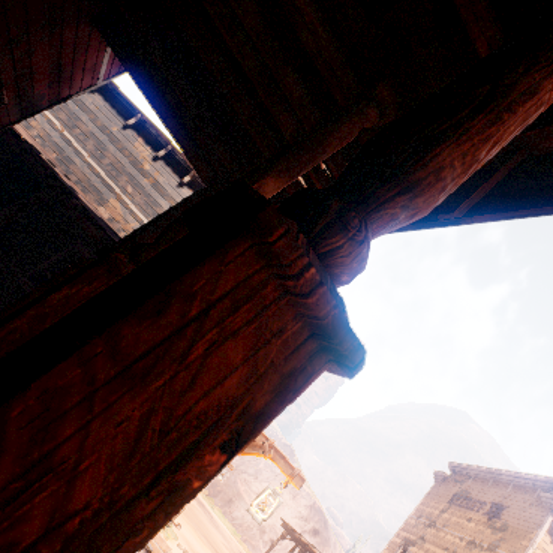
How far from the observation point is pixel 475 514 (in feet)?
77.5

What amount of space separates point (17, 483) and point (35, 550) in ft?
0.29

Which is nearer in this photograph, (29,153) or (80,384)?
(80,384)

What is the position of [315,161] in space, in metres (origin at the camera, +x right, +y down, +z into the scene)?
(0.27, -0.77, 3.15)

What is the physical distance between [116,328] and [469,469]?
3060 cm

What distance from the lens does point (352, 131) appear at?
3.25 m

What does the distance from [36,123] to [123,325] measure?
16.4 m

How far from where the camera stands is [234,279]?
73cm

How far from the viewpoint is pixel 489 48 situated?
7.80ft

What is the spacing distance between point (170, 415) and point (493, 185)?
225cm

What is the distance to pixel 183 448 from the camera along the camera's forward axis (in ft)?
2.32

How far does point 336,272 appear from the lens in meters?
0.90

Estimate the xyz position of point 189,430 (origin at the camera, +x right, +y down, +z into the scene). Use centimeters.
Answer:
(-12, 22, 71)

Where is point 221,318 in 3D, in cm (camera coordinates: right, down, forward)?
(-8, 6, 73)

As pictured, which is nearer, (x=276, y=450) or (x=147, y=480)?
(x=147, y=480)

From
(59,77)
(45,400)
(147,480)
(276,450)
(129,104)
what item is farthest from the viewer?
(129,104)

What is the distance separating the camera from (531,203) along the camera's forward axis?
1.98 meters

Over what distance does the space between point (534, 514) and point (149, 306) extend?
25.1 m

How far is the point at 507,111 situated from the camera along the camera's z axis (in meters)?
1.05

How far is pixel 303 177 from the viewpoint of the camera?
5.10m

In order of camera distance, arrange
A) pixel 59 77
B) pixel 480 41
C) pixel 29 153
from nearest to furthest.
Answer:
pixel 480 41
pixel 59 77
pixel 29 153

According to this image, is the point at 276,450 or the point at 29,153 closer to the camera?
the point at 276,450

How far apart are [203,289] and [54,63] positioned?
307 inches
